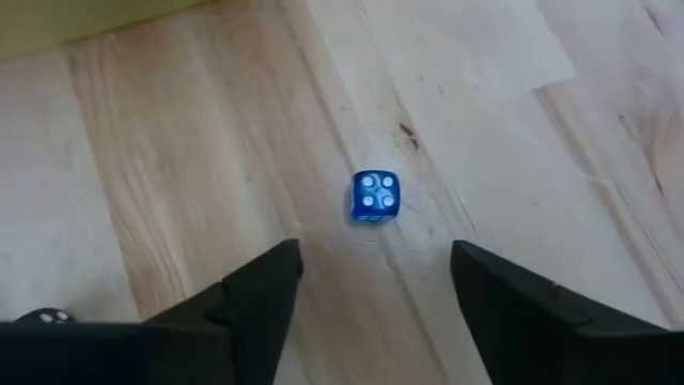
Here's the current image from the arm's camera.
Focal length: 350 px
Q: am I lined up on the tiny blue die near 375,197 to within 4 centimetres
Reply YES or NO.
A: YES
